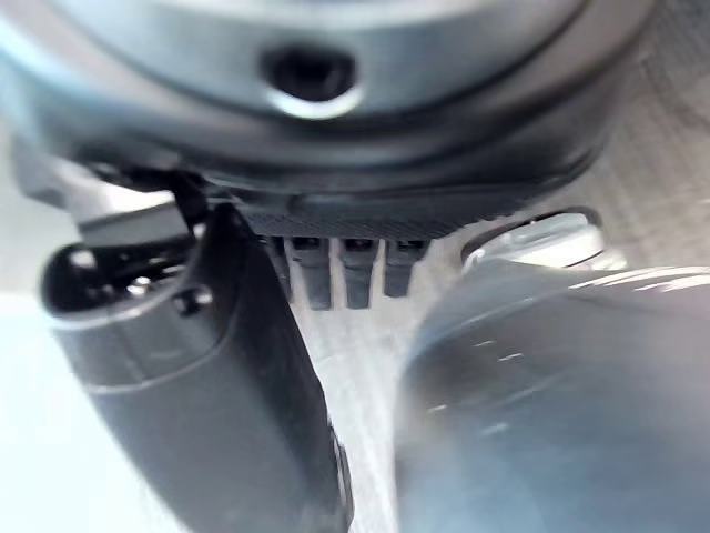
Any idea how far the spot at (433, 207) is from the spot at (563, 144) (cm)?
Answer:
2.4
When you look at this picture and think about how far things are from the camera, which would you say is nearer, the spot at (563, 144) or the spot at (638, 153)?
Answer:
spot at (563, 144)
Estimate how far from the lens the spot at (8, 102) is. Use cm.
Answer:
4.2
